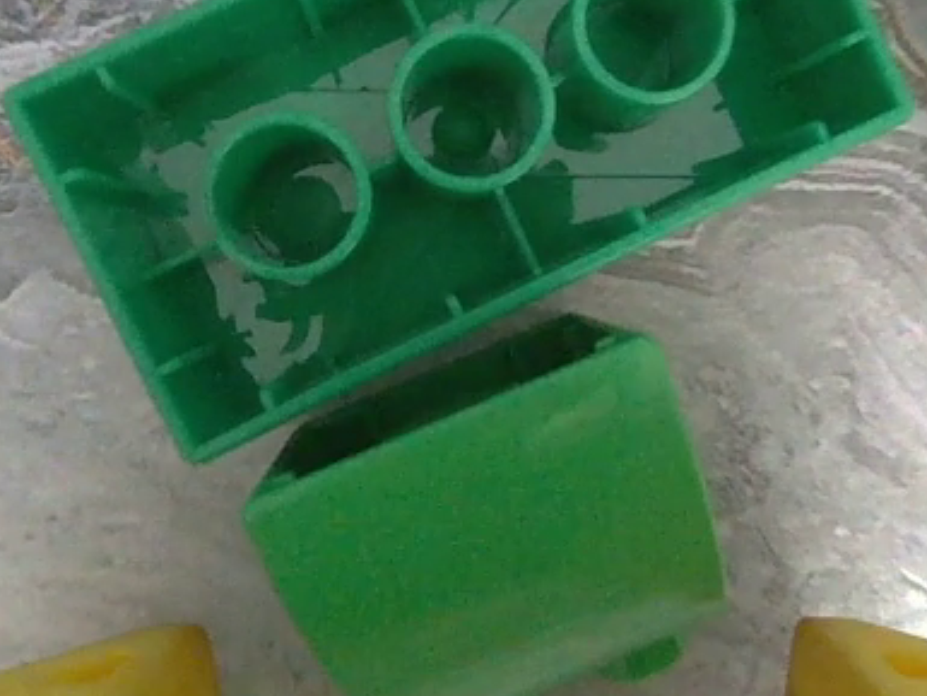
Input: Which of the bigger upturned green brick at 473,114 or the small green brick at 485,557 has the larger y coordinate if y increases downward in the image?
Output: the small green brick
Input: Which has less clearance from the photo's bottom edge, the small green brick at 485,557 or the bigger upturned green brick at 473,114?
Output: the small green brick
